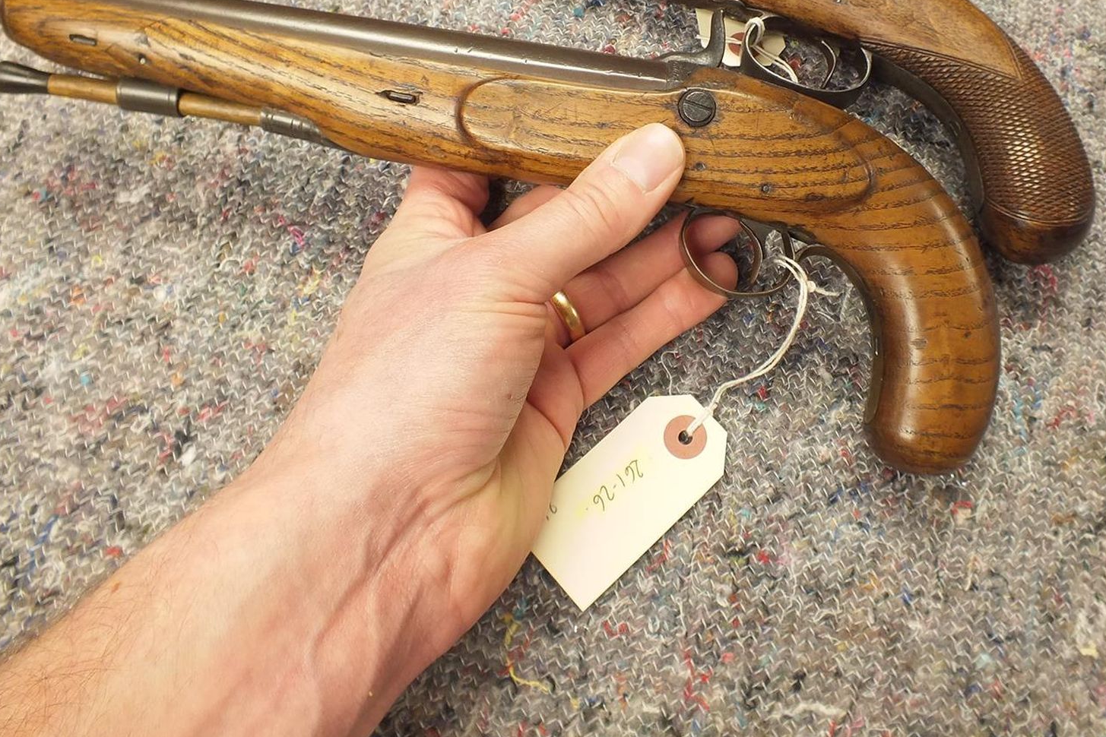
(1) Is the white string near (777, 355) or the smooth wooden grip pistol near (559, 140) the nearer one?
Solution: the smooth wooden grip pistol
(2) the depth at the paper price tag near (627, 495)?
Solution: roughly 0.331 m
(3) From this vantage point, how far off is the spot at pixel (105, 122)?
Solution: roughly 0.366 m
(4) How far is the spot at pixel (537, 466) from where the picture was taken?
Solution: roughly 0.318 m
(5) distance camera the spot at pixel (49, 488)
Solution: roughly 0.325 m
